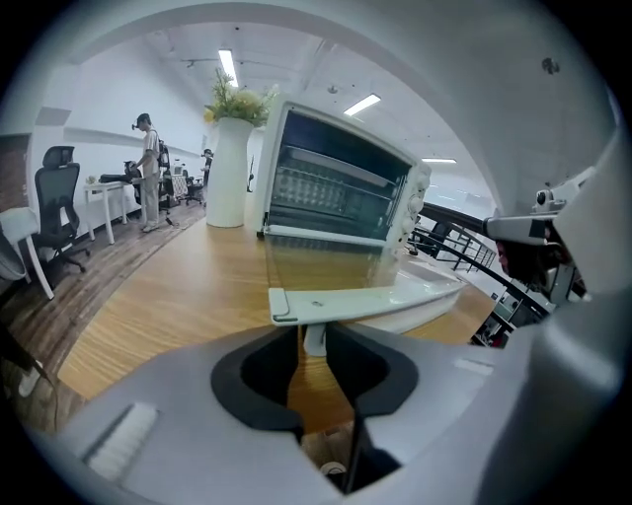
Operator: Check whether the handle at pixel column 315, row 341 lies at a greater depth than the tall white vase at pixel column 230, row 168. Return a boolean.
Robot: False
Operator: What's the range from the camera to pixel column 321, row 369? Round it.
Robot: 0.10 metres
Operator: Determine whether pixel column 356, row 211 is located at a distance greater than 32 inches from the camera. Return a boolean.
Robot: False
